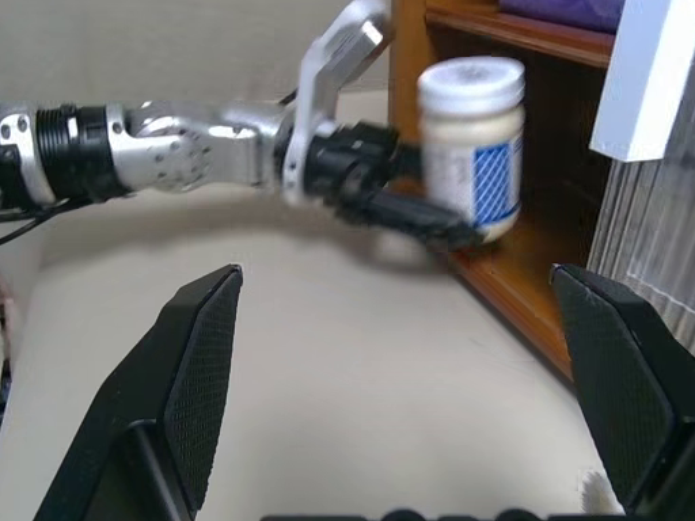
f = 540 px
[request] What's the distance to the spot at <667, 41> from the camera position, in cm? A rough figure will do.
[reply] Roughly 17 cm.
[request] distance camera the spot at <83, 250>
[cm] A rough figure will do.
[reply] I'd say 39 cm.
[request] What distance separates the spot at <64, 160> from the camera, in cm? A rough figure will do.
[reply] 31 cm or so.
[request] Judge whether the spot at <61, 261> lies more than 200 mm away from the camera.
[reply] Yes
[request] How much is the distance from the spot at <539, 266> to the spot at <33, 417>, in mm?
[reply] Roughly 283 mm in a straight line.
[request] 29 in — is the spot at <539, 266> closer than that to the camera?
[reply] Yes
